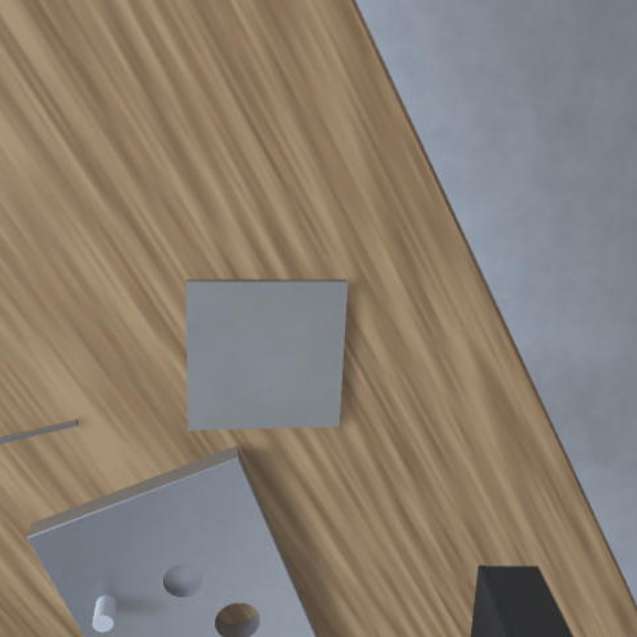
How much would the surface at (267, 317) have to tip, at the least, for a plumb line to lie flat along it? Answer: 90°
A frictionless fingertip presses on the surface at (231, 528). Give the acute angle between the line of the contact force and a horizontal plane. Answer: 90°
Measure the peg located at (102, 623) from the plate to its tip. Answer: 1.3 cm
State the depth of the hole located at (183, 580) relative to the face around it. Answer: 0.4 cm
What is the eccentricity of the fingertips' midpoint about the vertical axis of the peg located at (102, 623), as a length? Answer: 14.7 cm
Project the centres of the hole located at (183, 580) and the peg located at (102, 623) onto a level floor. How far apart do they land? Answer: 3.5 cm
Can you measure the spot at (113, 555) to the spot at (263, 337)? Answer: 11.6 cm
